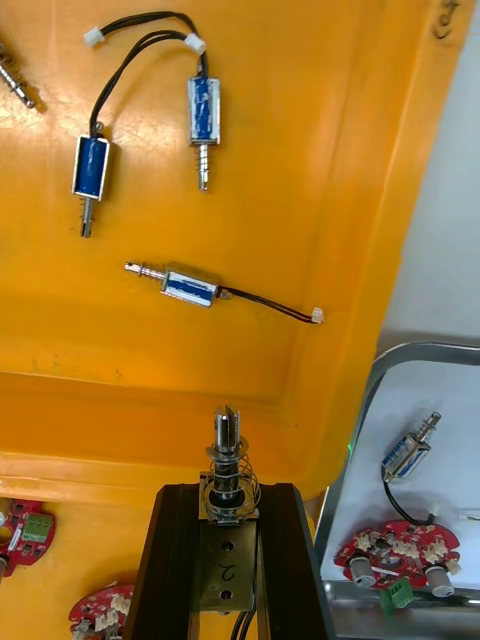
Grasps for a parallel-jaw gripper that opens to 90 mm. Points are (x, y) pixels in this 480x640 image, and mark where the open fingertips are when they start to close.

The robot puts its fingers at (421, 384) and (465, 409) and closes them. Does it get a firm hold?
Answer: No

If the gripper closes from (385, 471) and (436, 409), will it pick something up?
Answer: No

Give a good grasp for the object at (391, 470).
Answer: [[381, 438], [426, 458]]

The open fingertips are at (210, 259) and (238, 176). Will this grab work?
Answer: No

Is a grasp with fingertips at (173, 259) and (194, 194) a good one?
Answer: No

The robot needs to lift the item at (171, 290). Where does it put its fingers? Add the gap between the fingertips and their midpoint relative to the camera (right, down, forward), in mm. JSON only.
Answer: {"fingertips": [[161, 306], [182, 246]], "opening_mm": 38, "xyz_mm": [-34, -19, 228]}

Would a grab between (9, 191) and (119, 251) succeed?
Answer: No

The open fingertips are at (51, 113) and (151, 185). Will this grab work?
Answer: Yes

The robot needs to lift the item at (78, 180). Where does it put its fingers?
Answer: [[74, 107], [140, 147]]

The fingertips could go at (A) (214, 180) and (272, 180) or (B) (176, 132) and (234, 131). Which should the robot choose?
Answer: B

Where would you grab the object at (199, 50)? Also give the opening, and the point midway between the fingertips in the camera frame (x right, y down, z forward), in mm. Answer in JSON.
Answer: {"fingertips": [[169, 121], [241, 120]], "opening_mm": 37, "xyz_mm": [-13, -98, 202]}

